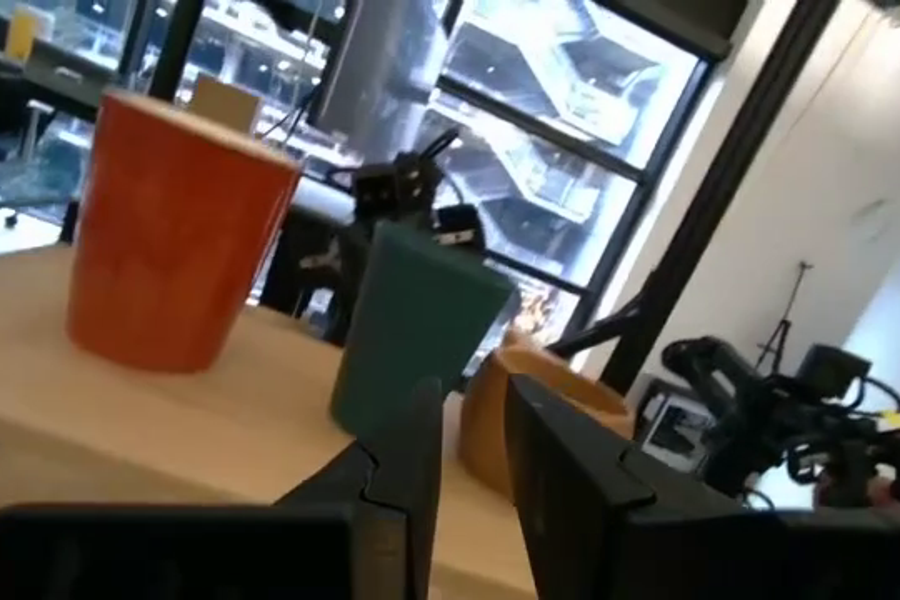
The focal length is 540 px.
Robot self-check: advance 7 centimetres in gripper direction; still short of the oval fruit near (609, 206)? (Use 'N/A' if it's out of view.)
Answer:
N/A
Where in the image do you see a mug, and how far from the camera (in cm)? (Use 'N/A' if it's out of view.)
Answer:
(175, 234), 24.1 centimetres
